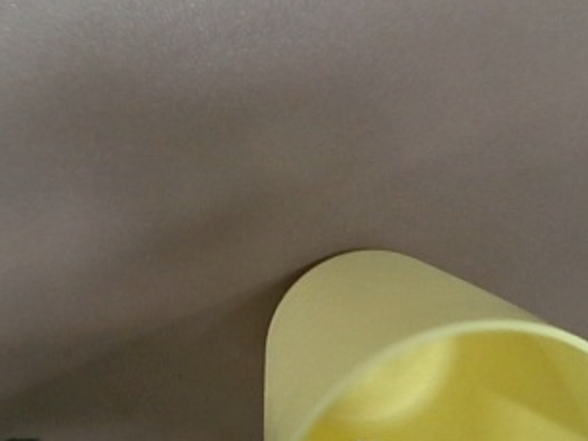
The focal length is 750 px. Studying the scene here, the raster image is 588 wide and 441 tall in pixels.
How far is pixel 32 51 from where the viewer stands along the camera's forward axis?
0.623 ft

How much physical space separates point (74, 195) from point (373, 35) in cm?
9.2

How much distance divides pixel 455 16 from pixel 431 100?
2.3 centimetres

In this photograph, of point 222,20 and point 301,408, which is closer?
point 301,408

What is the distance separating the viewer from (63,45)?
0.191m

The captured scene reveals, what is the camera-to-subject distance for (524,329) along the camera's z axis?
0.138m

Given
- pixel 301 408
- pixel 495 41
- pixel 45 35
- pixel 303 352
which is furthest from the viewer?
pixel 495 41

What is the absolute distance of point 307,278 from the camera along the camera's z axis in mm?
211

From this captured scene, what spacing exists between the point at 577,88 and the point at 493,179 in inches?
1.36

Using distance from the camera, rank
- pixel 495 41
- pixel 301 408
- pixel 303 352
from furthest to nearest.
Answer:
pixel 495 41, pixel 303 352, pixel 301 408

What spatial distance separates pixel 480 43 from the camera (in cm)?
20.9

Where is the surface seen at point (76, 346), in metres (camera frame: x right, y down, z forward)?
(-0.061, 0.035, 0.210)

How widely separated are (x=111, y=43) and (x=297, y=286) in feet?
0.271

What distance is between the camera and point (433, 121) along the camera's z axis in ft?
0.695

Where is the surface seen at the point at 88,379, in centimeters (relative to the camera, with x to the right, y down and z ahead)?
(-5.9, 4.5, 21.3)

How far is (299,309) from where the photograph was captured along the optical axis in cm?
19.1

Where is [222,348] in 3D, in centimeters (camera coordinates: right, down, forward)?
(-2.1, 3.7, 21.7)

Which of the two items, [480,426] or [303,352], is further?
[480,426]

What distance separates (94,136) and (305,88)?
0.192 feet

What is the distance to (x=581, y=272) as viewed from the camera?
0.756 feet

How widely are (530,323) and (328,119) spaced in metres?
0.089

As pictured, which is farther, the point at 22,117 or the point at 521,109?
the point at 521,109

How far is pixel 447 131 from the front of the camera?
0.699 feet
